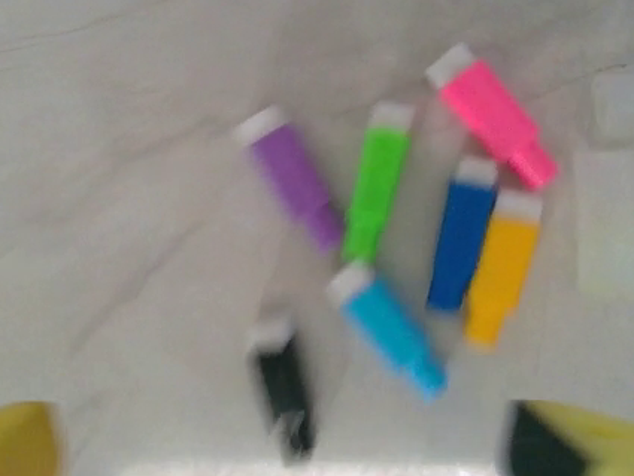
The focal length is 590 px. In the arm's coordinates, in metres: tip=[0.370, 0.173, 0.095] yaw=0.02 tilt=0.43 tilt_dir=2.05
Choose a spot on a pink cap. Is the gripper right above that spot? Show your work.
Pink cap: pixel (490, 117)
Spot straight below the gripper: (338, 310)
Offset right in the picture ≈ 0.040 m
Offset up in the picture ≈ 0.053 m
Picture right, in the arm's axes = (cos(yaw), sin(yaw)) = (cos(0.02), sin(0.02)) = (1.000, 0.020)
Picture up, in the arm's axes = (-sin(yaw), cos(yaw)) = (-0.020, 1.000)
Move = offset right × picture right + offset up × picture up = 0.040 × (1.000, 0.020) + 0.053 × (-0.020, 1.000) = (0.039, 0.054) m
Goal = tip + move = (0.370, 0.173) + (0.039, 0.054) = (0.409, 0.227) m
Distance to move = √(0.039² + 0.054²) = 0.067 m
Lined up (within 0.02 m)? 0.067 ≥ 0.02, so no
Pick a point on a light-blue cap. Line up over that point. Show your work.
Light-blue cap: pixel (388, 329)
Spot straight below the gripper: (338, 310)
Offset right in the picture ≈ 0.015 m
Offset up in the picture ≈ -0.002 m
Picture right, in the arm's axes = (cos(yaw), sin(yaw)) = (cos(0.02), sin(0.02)) = (1.000, 0.020)
Picture up, in the arm's axes = (-sin(yaw), cos(yaw)) = (-0.020, 1.000)
Move = offset right × picture right + offset up × picture up = 0.015 × (1.000, 0.020) + (-0.002) × (-0.020, 1.000) = (0.015, -0.002) m
Goal = tip + move = (0.370, 0.173) + (0.015, -0.002) = (0.385, 0.171) m
Distance to move = √(0.015² + (-0.002)²) = 0.015 m
Lined up before moving (within 0.02 m)? 0.015 < 0.02, so yes
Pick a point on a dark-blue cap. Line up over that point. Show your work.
Dark-blue cap: pixel (460, 232)
Spot straight below the gripper: (338, 310)
Offset right in the picture ≈ 0.033 m
Offset up in the picture ≈ 0.024 m
Picture right, in the arm's axes = (cos(yaw), sin(yaw)) = (cos(0.02), sin(0.02)) = (1.000, 0.020)
Picture up, in the arm's axes = (-sin(yaw), cos(yaw)) = (-0.020, 1.000)
Move = offset right × picture right + offset up × picture up = 0.033 × (1.000, 0.020) + 0.024 × (-0.020, 1.000) = (0.033, 0.025) m
Goal = tip + move = (0.370, 0.173) + (0.033, 0.025) = (0.403, 0.198) m
Distance to move = √(0.033² + 0.025²) = 0.041 m
Lined up before moving (within 0.02 m)? 0.041 ≥ 0.02, so no
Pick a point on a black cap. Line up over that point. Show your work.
Black cap: pixel (284, 388)
Spot straight below the gripper: (338, 310)
Offset right in the picture ≈ -0.014 m
Offset up in the picture ≈ -0.022 m
Picture right, in the arm's axes = (cos(yaw), sin(yaw)) = (cos(0.02), sin(0.02)) = (1.000, 0.020)
Picture up, in the arm's axes = (-sin(yaw), cos(yaw)) = (-0.020, 1.000)
Move = offset right × picture right + offset up × picture up = -0.014 × (1.000, 0.020) + (-0.022) × (-0.020, 1.000) = (-0.014, -0.022) m
Goal = tip + move = (0.370, 0.173) + (-0.014, -0.022) = (0.356, 0.151) m
Distance to move = √((-0.014)² + (-0.022)²) = 0.026 m
Lined up before moving (within 0.02 m)? 0.026 ≥ 0.02, so no
